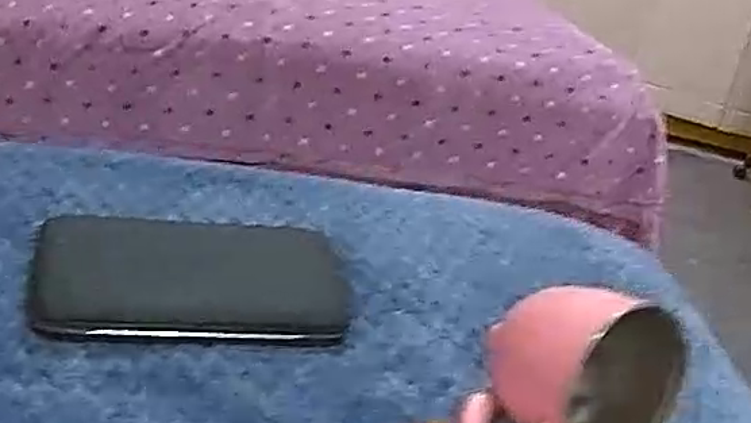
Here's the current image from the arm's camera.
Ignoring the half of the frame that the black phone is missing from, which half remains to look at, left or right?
left
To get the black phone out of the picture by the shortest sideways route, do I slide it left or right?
left
